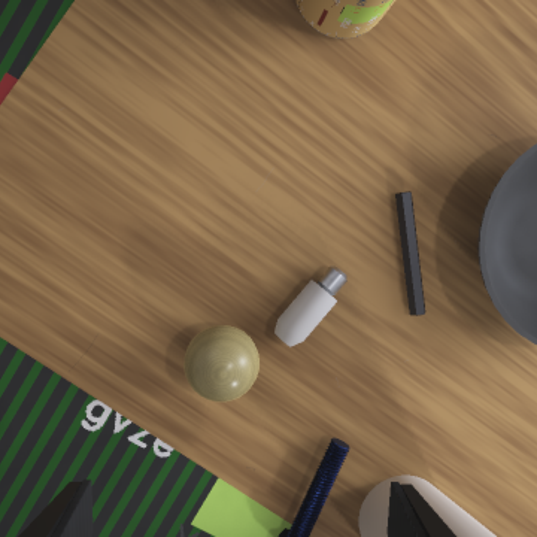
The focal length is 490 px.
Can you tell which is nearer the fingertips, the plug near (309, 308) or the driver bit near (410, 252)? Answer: The plug is the nearer one.
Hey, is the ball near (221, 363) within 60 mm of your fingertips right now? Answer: no
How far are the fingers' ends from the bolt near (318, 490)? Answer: The gap is 147 mm.
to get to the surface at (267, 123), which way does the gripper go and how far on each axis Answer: Looks like 13 mm to the right, 129 mm up and 146 mm forward.
